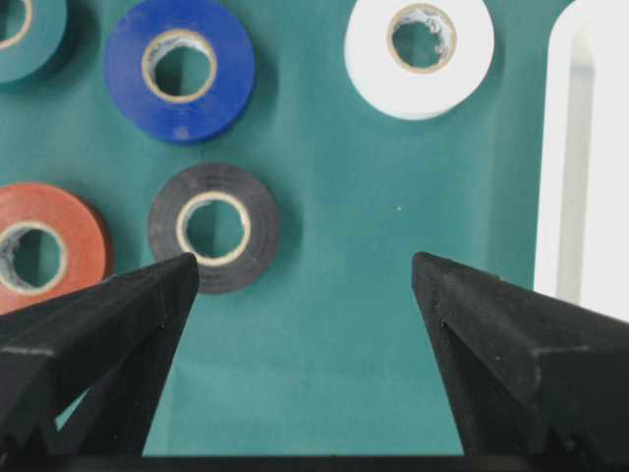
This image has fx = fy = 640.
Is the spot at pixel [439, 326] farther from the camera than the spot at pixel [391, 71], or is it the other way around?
It's the spot at pixel [391, 71].
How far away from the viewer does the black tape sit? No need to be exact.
About 0.33 m from the camera.
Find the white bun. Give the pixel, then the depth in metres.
I don't see the white bun anywhere in the frame.
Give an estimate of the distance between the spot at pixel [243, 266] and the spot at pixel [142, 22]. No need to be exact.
Straight line: 0.13 m.
